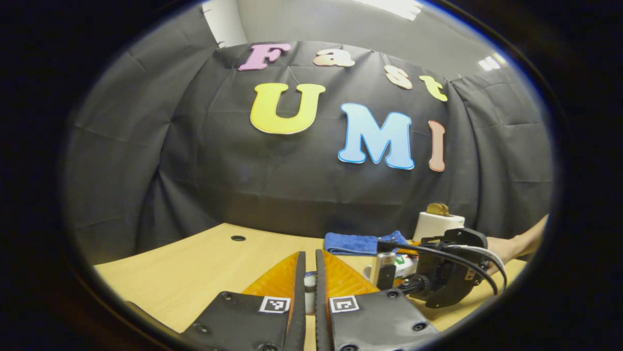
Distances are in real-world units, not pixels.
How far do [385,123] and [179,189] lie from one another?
108.2 centimetres

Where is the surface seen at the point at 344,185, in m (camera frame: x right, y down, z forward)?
(0.138, 0.046, 0.673)

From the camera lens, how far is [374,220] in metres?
0.669

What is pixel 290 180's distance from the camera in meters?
0.669

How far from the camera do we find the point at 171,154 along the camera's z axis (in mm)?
595

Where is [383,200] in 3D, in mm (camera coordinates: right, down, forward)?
(320, 123, 668)

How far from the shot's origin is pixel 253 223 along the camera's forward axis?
67.1 cm

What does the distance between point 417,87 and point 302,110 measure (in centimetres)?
84.0

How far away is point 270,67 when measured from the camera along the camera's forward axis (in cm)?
75.2

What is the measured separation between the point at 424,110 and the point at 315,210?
91.2 centimetres

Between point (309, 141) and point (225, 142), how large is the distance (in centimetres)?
38.4

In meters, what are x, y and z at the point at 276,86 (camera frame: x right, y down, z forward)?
(-0.174, -0.526, 0.723)

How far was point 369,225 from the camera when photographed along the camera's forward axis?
0.669 meters

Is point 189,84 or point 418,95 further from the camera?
point 418,95

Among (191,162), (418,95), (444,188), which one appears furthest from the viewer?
(418,95)

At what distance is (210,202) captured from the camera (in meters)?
0.652

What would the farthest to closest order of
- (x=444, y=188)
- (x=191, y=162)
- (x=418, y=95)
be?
1. (x=418, y=95)
2. (x=444, y=188)
3. (x=191, y=162)

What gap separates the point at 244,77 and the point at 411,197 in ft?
3.724

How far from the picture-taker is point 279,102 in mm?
715

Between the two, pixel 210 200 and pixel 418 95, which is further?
pixel 418 95

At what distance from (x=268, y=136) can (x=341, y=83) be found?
1.678 ft

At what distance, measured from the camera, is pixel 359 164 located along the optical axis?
2.238 feet

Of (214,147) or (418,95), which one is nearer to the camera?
(214,147)
